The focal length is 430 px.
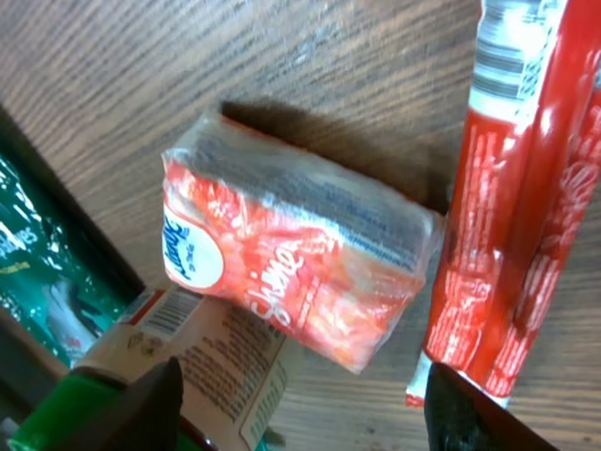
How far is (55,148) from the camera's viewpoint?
177mm

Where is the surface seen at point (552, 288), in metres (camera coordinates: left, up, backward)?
(-0.056, -0.014, -0.096)

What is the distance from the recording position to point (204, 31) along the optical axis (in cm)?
11.4

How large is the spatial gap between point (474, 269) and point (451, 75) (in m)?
0.045

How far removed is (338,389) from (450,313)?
0.320 ft

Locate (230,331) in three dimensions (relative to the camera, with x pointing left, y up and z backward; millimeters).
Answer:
(23, -35, -141)

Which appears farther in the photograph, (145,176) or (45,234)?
(45,234)

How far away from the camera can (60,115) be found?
16.3cm

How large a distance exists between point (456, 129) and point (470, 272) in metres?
0.034

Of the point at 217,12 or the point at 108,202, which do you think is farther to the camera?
the point at 108,202

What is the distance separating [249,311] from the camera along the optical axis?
5.83 inches

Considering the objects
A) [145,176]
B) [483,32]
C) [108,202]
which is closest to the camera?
[483,32]

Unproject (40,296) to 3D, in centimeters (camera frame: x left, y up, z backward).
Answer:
(14.6, -3.9, -24.1)

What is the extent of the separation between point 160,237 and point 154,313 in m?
0.048

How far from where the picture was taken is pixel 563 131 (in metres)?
0.074

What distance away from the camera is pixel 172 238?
4.73 inches

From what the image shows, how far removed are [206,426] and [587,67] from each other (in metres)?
0.124

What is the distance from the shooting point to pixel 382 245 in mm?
100

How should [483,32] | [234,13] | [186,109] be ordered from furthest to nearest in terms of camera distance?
[186,109], [234,13], [483,32]

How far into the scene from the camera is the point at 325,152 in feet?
0.395

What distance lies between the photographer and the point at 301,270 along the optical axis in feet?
0.374

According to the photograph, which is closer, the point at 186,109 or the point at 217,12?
the point at 217,12

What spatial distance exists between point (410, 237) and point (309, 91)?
0.045 meters
